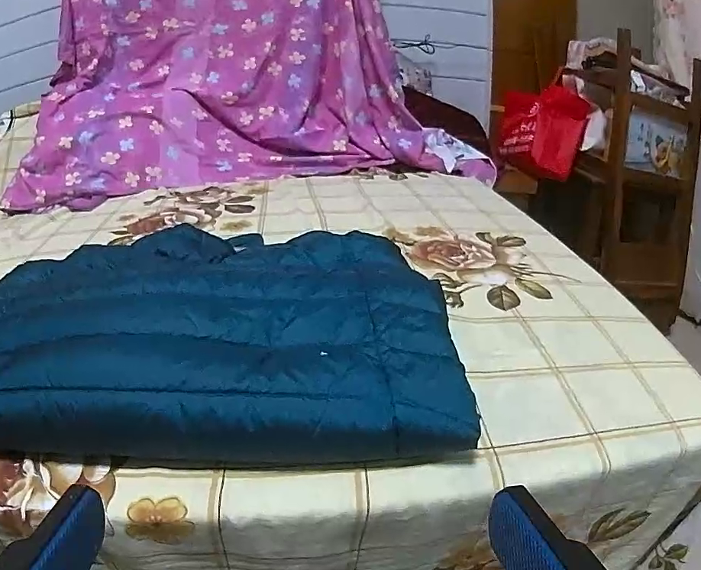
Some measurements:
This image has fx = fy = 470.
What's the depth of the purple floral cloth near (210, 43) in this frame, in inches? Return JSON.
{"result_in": 48.0}
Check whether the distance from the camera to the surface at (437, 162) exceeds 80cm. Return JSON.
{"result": true}
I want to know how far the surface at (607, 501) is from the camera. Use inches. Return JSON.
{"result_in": 14.7}
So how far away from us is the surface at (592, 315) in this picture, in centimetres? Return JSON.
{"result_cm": 57.4}
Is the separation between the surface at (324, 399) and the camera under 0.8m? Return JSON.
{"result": true}
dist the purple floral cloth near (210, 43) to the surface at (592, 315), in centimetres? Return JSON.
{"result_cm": 122.1}
